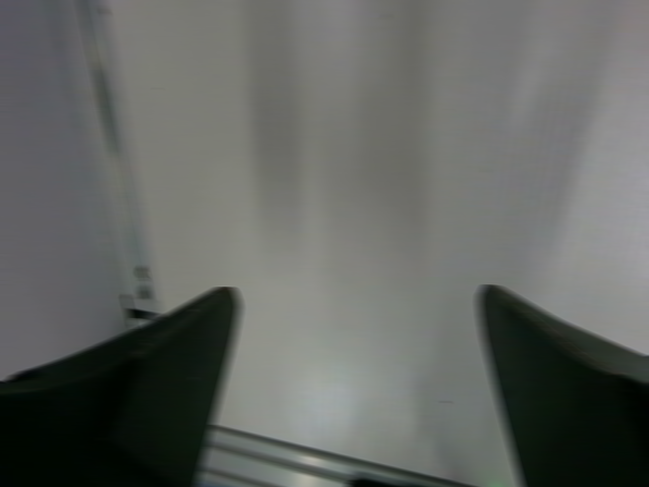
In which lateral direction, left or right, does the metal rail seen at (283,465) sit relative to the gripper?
left
